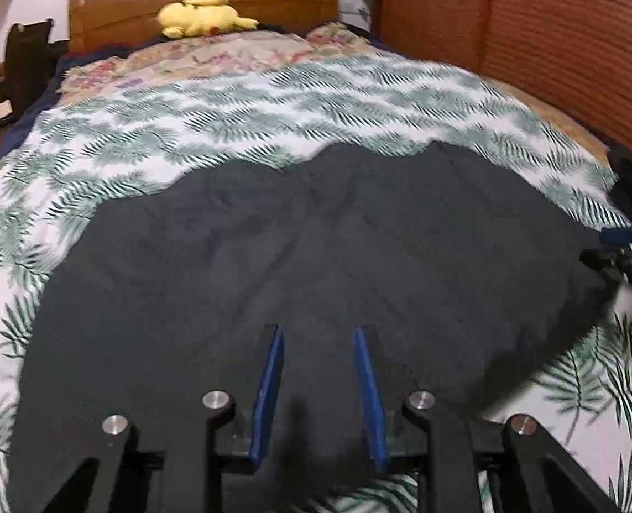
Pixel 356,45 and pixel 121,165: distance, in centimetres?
Approx. 125.9 centimetres.
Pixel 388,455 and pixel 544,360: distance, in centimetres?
Approx. 21.1 centimetres.
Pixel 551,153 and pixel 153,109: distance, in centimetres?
Approx. 82.6 centimetres.
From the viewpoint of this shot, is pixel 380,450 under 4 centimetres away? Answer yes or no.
No.
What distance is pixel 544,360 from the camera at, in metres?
Approx. 0.205 metres.
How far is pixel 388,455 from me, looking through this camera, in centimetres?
Approx. 6.5 centimetres.
